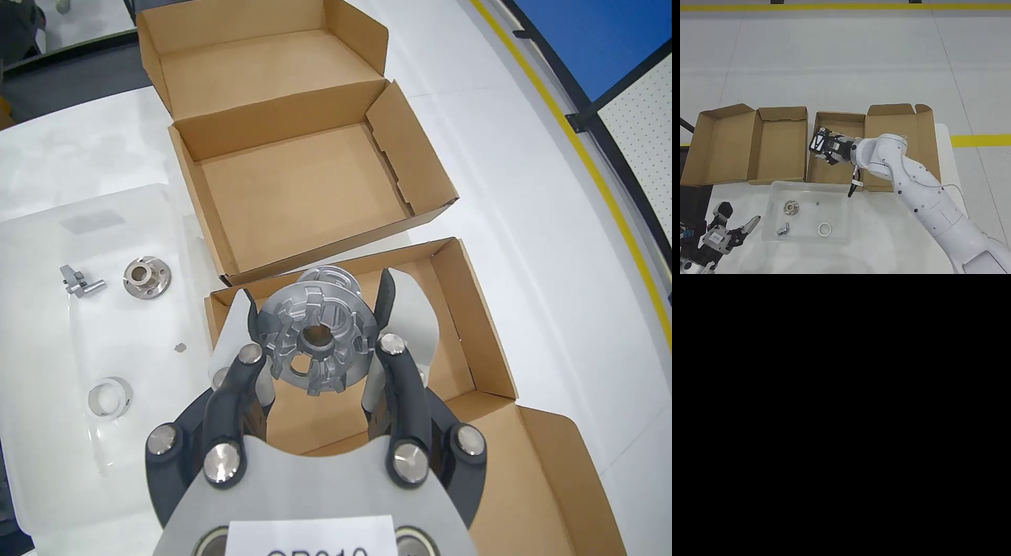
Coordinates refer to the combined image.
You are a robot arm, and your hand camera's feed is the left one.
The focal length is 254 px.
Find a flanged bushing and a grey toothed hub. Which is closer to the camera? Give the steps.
Flanged bushing: pixel (147, 277), depth ~ 30.7 cm
Grey toothed hub: pixel (317, 344), depth ~ 11.7 cm
Comparison: 11.7 < 30.7
Closer: grey toothed hub
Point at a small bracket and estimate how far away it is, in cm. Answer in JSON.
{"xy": [78, 282], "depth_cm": 30.0}
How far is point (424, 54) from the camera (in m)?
0.976
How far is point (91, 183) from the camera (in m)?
0.345
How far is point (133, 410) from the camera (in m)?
0.290
